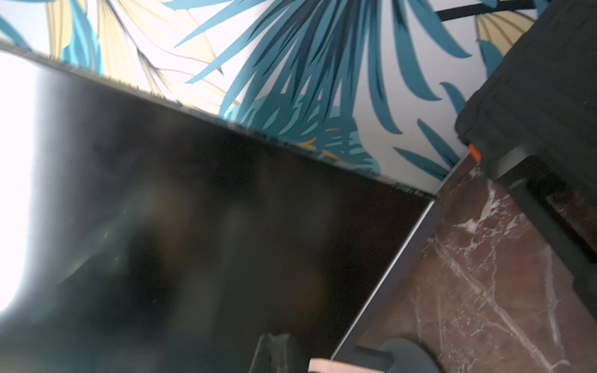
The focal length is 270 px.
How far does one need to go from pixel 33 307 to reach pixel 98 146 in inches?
6.47

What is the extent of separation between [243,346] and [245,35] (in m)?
0.388

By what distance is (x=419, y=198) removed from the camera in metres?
0.217

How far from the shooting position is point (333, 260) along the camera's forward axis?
0.233 meters

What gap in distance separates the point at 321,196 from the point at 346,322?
135 mm

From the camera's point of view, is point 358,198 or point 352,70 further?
point 352,70

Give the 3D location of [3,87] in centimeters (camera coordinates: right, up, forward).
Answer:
(-17.8, 5.6, 14.9)

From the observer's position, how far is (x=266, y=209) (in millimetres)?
204

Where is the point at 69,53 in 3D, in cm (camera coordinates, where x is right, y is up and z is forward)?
(-37.9, 20.5, 41.8)

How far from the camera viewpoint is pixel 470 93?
443 millimetres

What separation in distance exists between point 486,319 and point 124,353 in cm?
40.9

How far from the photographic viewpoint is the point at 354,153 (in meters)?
0.501

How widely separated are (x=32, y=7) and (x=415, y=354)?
75.5 centimetres

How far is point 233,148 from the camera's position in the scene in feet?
0.598

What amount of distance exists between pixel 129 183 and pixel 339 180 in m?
0.151

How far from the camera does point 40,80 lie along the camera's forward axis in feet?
0.492

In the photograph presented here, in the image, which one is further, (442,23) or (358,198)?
(442,23)

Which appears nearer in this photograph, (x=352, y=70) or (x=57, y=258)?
(x=57, y=258)

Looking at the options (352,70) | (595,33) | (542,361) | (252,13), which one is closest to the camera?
(595,33)

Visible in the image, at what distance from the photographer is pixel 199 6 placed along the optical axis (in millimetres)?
384

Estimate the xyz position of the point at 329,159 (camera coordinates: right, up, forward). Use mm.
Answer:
(21, 18, 199)

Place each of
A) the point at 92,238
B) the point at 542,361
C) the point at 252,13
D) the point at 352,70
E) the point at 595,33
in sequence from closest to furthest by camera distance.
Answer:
the point at 92,238 → the point at 595,33 → the point at 542,361 → the point at 252,13 → the point at 352,70

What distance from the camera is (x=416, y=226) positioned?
22.7cm
